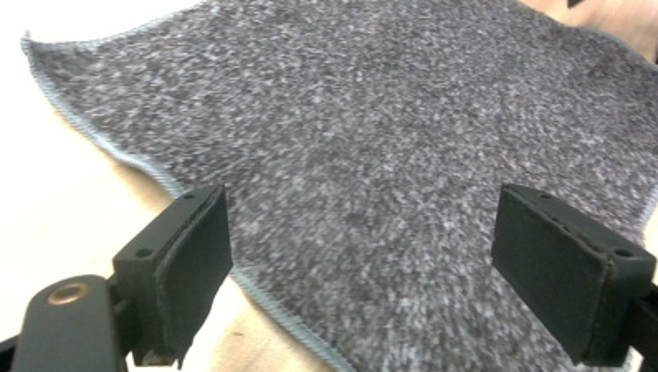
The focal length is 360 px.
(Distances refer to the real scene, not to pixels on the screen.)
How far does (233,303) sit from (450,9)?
244 millimetres

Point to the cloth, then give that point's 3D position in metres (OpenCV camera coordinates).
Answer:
[389,133], at (0.030, -0.026, 0.179)

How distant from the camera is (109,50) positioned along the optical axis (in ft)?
0.58

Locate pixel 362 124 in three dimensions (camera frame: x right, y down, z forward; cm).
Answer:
(1.7, -3.1, 17.9)

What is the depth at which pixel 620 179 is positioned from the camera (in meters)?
0.19

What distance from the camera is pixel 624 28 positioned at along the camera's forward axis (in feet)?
0.92

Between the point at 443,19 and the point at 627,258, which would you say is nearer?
the point at 627,258

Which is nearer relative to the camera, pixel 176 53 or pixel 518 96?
pixel 176 53

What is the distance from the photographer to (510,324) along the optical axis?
139mm

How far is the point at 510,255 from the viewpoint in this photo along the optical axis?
9.2cm

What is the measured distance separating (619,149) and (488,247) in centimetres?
11.8

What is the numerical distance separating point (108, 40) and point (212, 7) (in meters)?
0.06

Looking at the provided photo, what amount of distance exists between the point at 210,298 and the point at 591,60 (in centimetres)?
29.0

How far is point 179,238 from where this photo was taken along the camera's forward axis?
72 mm

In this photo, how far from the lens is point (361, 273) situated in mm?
138

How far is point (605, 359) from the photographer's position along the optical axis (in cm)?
6.8

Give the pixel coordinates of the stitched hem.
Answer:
(248, 281)

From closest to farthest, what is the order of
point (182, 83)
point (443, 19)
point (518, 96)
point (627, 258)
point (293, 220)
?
1. point (627, 258)
2. point (293, 220)
3. point (182, 83)
4. point (518, 96)
5. point (443, 19)

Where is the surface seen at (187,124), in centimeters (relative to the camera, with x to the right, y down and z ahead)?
(-6.5, -2.8, 16.4)
